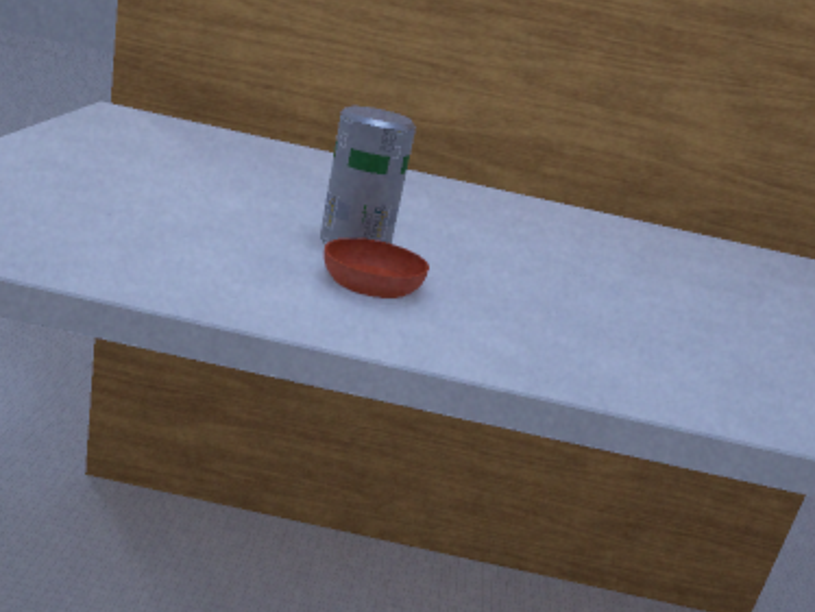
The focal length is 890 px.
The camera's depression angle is 21 degrees.
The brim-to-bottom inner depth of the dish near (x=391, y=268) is 2.0 cm.
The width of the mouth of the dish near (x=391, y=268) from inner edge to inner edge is 8.4 cm.
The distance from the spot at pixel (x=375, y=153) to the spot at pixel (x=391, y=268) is 9.9 cm.
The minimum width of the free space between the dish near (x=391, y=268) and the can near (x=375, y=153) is 1.0 cm.
